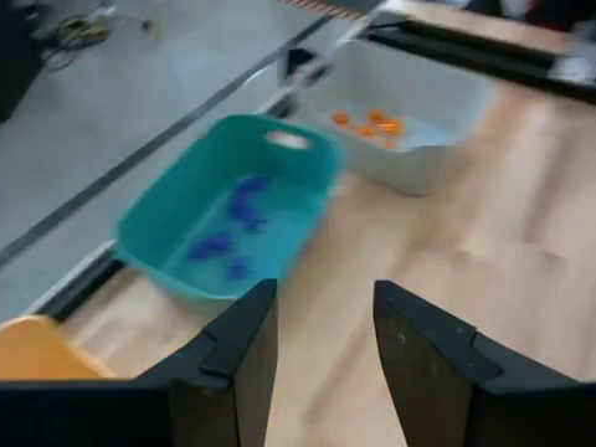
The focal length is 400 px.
From the viewpoint of this photo, the point at (57, 77) is 2.2 metres away.
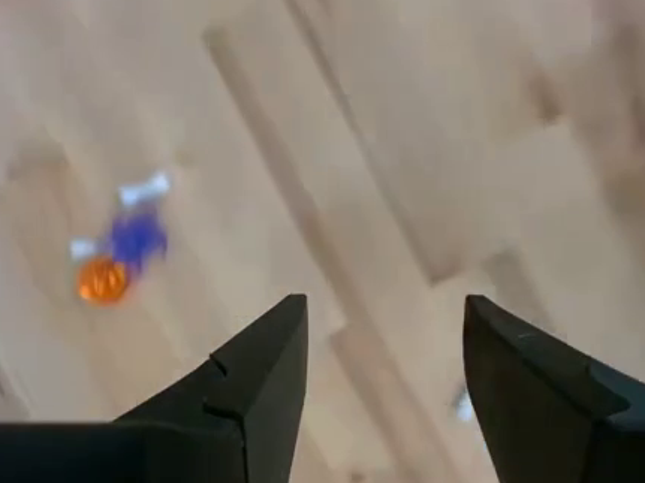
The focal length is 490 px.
From the viewpoint of this photo, the point at (427, 65) is 0.2 metres away.
